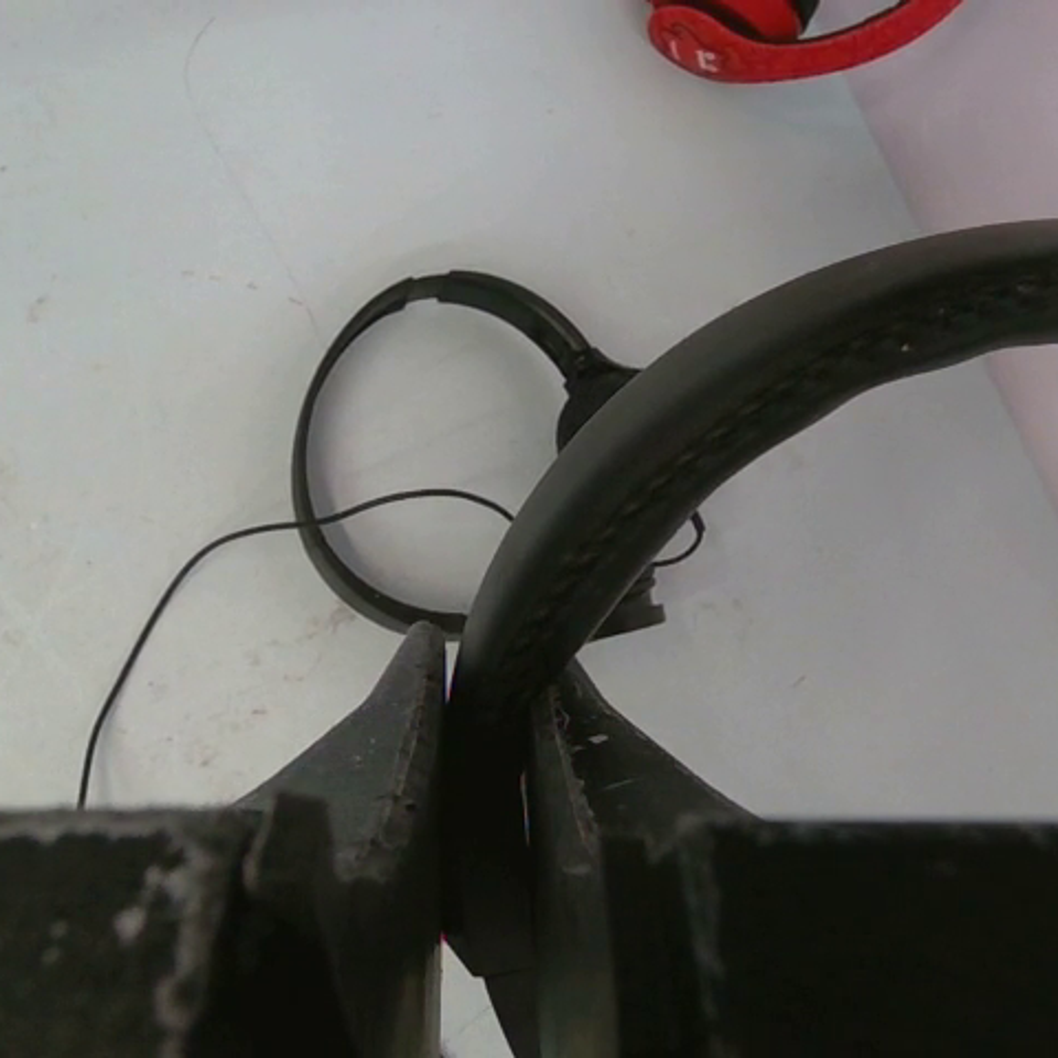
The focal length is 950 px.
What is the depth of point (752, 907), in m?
0.03
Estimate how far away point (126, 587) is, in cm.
36.4
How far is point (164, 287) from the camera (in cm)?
39.4
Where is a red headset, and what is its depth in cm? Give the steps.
Position in the image: (746, 49)
Edges: (651, 41), (911, 41)
Apparent size = 911 - 651 = 260 px
True size ~ 13.3 cm
Distance = focal length * true size / apparent size = 950 * 13.3 / 260 = 48.6 cm
